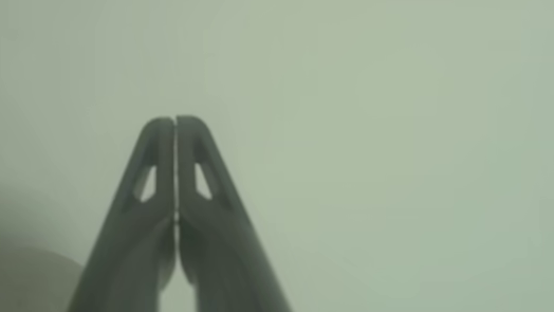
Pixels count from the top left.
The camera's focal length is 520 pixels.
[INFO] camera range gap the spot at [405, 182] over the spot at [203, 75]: 14.2 cm
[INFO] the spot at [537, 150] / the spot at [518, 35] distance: 19.6 cm
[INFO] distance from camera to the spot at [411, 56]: 72.2 cm
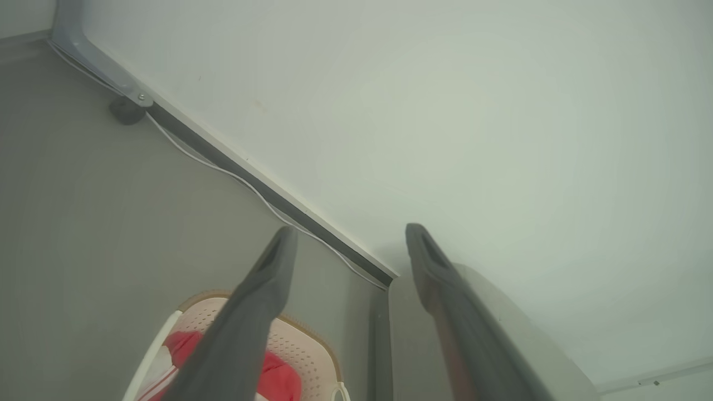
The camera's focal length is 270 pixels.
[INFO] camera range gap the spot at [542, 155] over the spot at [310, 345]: 16.3 cm
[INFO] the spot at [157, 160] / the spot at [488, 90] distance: 73.7 cm
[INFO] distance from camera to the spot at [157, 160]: 59.7 cm
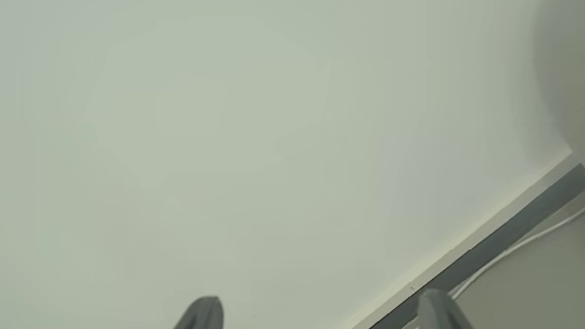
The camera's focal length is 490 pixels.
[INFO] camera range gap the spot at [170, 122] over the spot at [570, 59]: 28.4 cm
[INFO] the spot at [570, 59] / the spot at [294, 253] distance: 48.9 cm
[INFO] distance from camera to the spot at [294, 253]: 75.9 cm
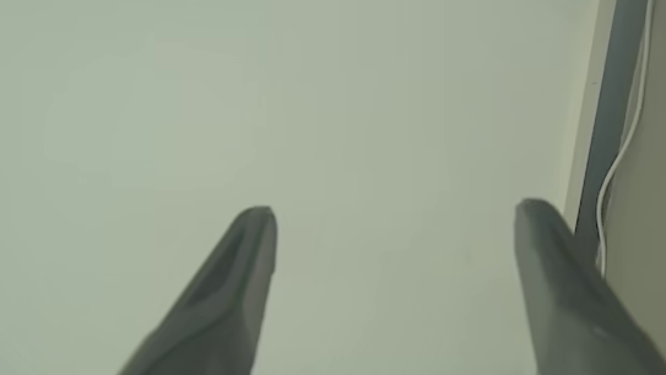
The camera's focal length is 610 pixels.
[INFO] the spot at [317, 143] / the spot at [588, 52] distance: 36.6 cm
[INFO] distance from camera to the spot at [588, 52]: 74.2 cm
